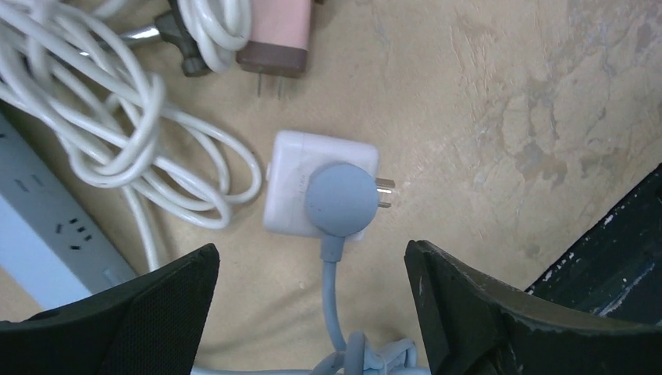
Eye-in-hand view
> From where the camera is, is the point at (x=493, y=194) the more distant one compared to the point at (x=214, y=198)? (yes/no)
yes
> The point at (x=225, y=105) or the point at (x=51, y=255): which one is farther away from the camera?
point at (x=225, y=105)
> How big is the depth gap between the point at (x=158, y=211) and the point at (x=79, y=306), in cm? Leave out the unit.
14.4
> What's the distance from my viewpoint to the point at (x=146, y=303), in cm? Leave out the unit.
8.6
